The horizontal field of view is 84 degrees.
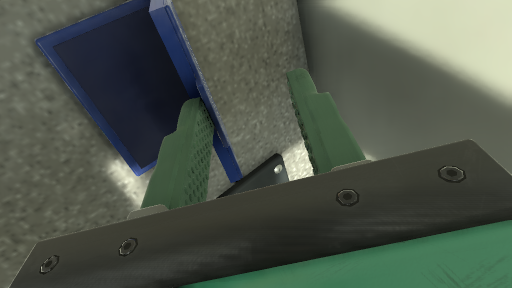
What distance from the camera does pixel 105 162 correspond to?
0.212 m

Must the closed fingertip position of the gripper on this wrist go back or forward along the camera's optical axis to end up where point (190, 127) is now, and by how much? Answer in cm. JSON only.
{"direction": "back", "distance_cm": 2.5}

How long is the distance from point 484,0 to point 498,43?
0.085 ft

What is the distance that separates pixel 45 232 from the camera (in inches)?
8.07

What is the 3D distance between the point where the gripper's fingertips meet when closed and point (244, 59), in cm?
11.2

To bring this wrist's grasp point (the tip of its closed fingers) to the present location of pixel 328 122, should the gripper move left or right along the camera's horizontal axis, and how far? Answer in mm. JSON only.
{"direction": "right", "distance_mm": 30}

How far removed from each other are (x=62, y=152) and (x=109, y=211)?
0.202 feet

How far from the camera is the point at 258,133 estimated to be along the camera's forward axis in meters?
0.293

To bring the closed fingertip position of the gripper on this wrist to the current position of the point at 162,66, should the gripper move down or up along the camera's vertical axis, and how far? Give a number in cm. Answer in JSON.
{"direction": "up", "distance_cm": 3.1}

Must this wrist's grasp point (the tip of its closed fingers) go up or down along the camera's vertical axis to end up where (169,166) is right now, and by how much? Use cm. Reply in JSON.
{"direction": "down", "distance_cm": 3.1}

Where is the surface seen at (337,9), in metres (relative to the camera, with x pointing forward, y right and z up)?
(0.235, 0.067, 0.111)

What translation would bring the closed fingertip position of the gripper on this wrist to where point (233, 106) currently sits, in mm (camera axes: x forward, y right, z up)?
(111, -16, 12)

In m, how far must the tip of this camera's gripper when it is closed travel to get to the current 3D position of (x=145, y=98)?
0.089

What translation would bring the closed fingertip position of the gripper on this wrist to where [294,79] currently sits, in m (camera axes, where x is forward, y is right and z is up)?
(-0.018, 0.022, 0.007)

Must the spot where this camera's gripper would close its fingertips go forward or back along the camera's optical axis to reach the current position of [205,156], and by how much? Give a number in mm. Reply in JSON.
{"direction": "back", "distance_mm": 23}

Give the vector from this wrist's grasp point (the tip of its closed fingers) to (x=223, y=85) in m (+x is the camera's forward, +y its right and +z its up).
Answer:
(0.097, -0.024, 0.028)

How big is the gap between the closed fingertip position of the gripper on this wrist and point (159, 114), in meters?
0.090

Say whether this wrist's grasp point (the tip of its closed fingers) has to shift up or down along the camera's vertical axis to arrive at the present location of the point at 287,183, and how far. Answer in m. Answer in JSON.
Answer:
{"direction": "down", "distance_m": 0.032}

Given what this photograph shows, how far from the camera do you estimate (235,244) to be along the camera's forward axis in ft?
0.191
